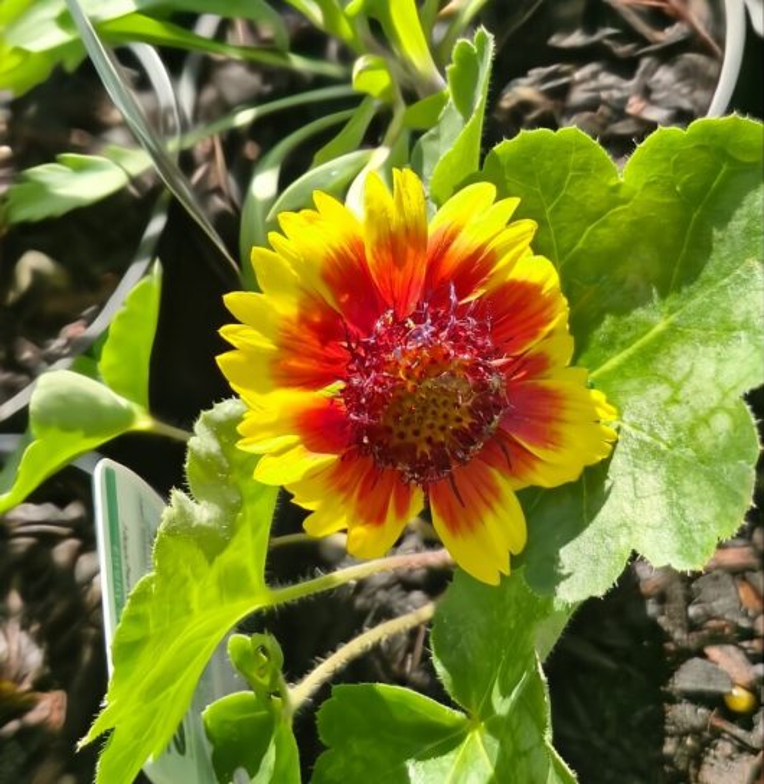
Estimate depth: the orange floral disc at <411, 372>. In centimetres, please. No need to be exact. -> Roughly 27 cm
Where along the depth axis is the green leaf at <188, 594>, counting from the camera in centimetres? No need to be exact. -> Roughly 27 cm
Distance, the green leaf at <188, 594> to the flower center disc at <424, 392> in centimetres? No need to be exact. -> Roughly 5 cm
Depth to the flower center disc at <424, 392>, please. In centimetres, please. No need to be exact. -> Roughly 28 cm
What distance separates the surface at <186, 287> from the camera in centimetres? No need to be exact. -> Roughly 37 cm
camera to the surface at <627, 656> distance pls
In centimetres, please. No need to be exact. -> Roughly 33 cm
